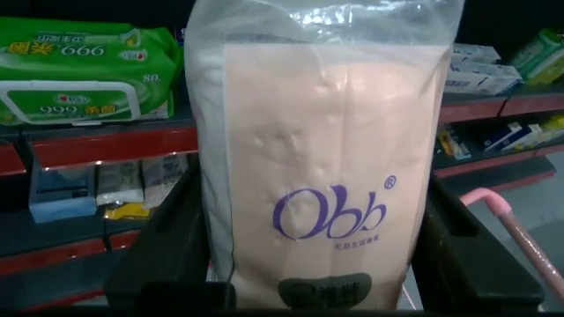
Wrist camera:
What's the distance to the surface at (89, 33) from the camera position? In metres, please. Leave out the unit.
0.287
Depth comparison between the surface at (527, 204) and the surface at (30, 126): which is farther?
surface at (527, 204)
If I'm looking through this camera, how far away is the surface at (550, 169)? In metres, please. Leave out the unit.
1.673
Tell me if the surface at (52, 239) is beyond 1 metre from the camera. True or false?
false
If you measured from the camera, how much farther would the surface at (57, 247) be than the surface at (18, 55)? In metres, please. Leave out the unit.
0.378
